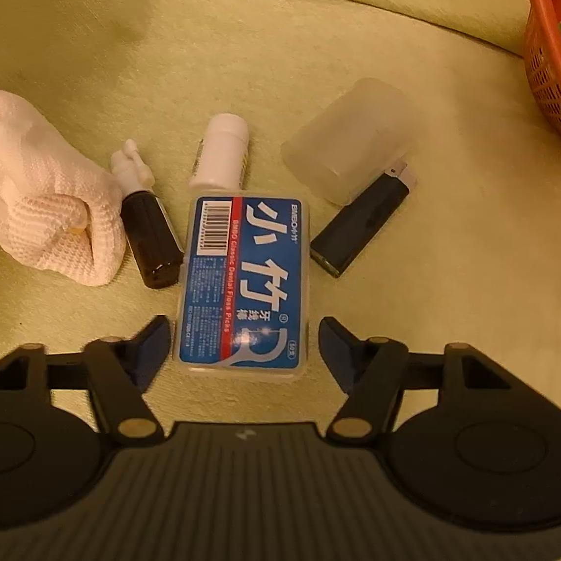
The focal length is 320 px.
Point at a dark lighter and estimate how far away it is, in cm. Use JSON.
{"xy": [362, 221], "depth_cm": 15.3}
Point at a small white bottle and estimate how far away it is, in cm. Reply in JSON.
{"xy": [220, 155], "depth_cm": 14.3}
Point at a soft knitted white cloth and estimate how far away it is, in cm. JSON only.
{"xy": [43, 196], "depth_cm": 11.0}
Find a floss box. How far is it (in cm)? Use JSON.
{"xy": [242, 283], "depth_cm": 11.1}
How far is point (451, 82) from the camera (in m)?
0.188
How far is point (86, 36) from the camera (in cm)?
17.0
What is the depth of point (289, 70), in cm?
18.7
